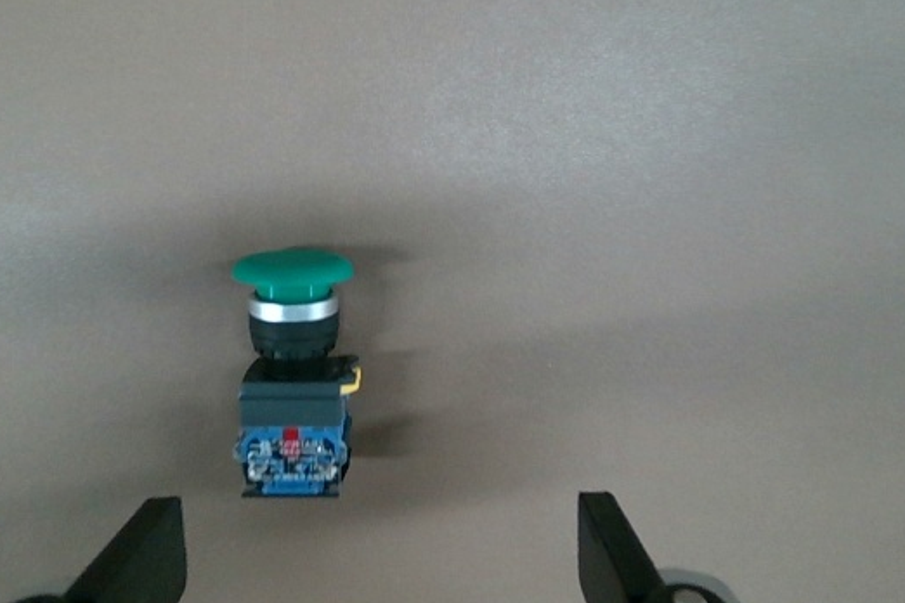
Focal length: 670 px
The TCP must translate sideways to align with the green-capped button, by 32 millimetres left.
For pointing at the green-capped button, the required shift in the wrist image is up.
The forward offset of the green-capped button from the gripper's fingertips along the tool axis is 64 millimetres.
